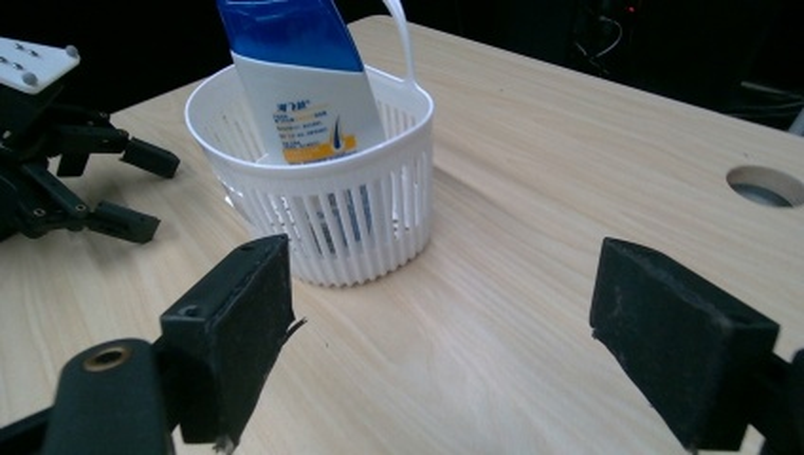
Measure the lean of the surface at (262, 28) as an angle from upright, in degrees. 4
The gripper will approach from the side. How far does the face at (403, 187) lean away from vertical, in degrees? 4
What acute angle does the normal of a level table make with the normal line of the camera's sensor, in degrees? 45
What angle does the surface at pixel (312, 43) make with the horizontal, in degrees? 82
